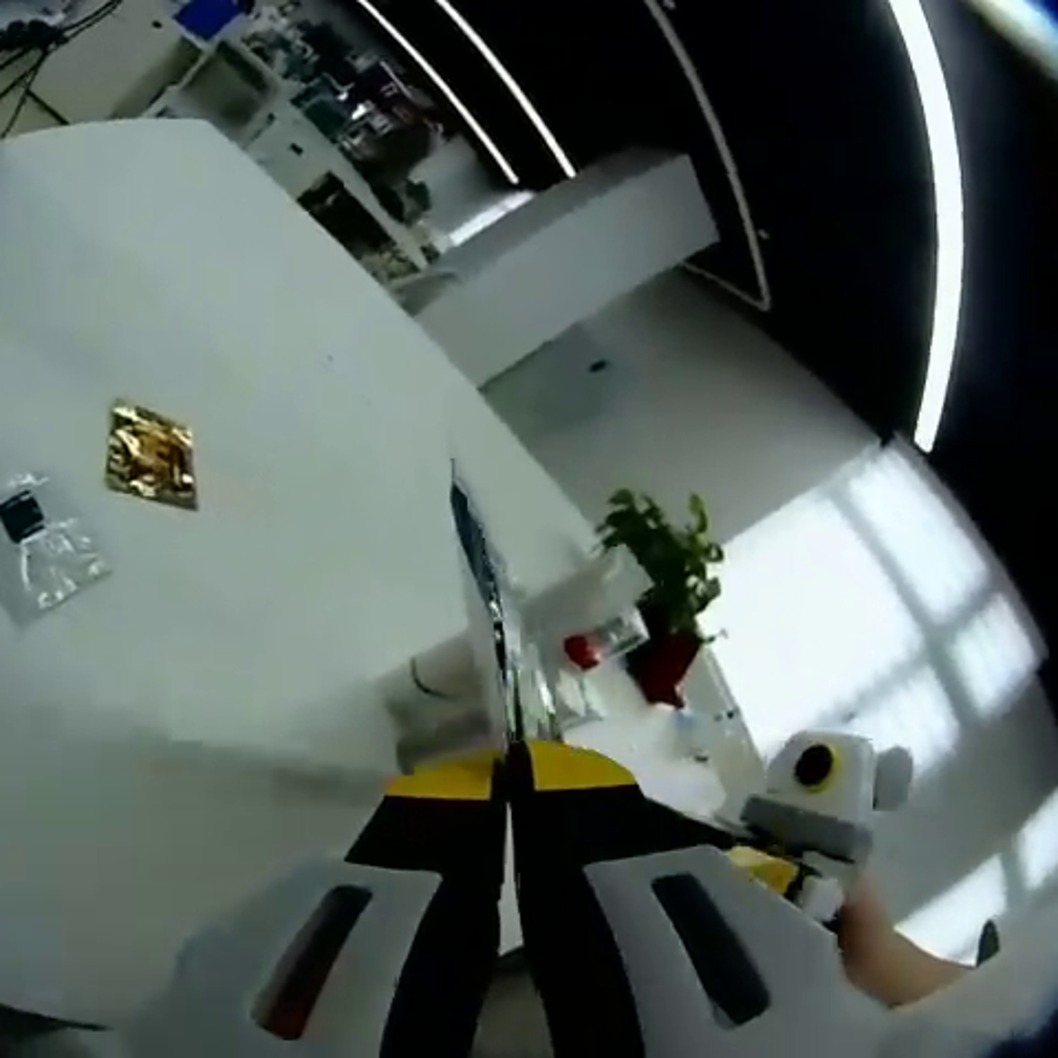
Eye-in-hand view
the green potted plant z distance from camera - 100.6 cm.
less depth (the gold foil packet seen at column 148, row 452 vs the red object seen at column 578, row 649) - The gold foil packet.
